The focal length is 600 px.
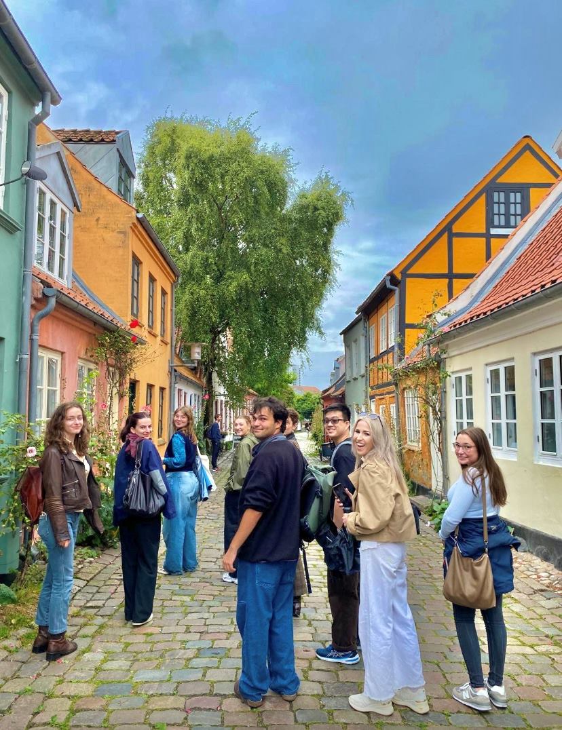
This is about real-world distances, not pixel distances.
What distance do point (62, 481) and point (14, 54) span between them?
4542mm

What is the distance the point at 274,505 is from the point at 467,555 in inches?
46.4

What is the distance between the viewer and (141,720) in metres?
3.38

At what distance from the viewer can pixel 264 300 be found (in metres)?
20.9

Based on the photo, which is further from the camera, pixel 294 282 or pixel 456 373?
pixel 294 282

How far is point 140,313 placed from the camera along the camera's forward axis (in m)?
13.7

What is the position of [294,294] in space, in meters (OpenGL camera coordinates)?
(0.49, 2.45, -20.84)

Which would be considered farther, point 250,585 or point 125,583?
point 125,583

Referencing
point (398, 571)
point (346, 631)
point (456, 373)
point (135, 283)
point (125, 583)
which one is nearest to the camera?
point (398, 571)

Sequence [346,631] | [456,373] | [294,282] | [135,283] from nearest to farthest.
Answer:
[346,631] → [456,373] → [135,283] → [294,282]

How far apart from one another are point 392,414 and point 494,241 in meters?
5.59

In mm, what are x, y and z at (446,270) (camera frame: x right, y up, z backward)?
(4603, 2637, -16641)

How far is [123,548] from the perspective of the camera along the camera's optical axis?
16.7ft

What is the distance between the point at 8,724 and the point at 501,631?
2.86 m

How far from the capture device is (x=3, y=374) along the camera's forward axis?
6102 millimetres

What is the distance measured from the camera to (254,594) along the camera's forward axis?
351 centimetres

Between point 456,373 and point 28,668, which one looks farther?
point 456,373

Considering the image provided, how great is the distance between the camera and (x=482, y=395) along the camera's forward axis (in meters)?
9.58

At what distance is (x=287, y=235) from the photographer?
20562 millimetres

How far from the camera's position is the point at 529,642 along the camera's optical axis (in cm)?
471

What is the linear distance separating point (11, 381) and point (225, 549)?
3.13 m

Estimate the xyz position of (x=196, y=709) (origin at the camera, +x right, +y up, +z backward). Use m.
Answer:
(-0.50, -2.03, -3.52)

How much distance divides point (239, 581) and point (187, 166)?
18372 millimetres
